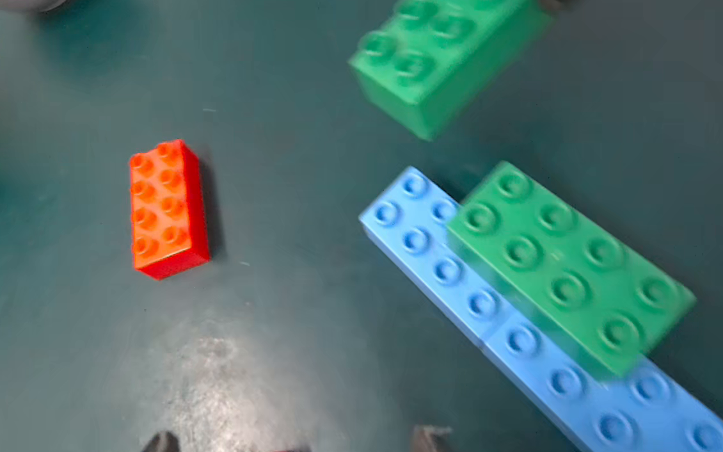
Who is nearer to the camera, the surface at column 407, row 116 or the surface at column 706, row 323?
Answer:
The surface at column 407, row 116
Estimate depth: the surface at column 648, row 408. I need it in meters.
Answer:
About 0.153 m
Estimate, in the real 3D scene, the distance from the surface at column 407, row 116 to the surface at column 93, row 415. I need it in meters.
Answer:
About 0.193 m
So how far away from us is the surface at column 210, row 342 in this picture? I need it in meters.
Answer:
About 0.198 m
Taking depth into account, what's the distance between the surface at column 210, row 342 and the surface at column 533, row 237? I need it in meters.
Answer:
About 0.143 m
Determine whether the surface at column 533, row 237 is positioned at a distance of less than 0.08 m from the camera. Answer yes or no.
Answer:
No
